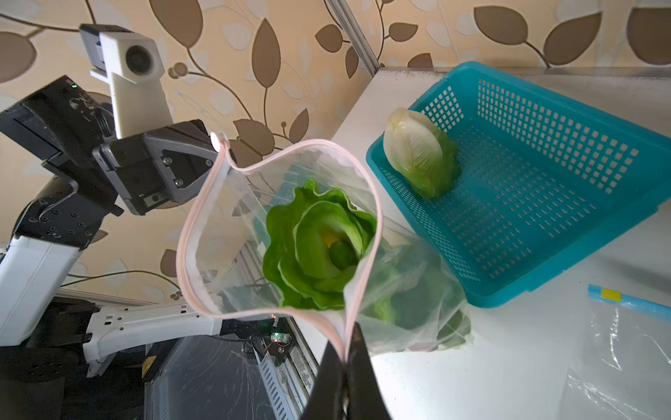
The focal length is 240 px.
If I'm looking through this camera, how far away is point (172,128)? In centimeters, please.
Approximately 23.8 centimeters.
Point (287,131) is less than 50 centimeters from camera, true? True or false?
False.
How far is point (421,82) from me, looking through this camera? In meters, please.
Approximately 0.650 meters.
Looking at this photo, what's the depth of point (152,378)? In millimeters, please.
Approximately 807 millimeters.
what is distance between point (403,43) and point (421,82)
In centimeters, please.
Approximately 12.2 centimeters.
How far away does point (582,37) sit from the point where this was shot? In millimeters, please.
Approximately 403 millimeters.
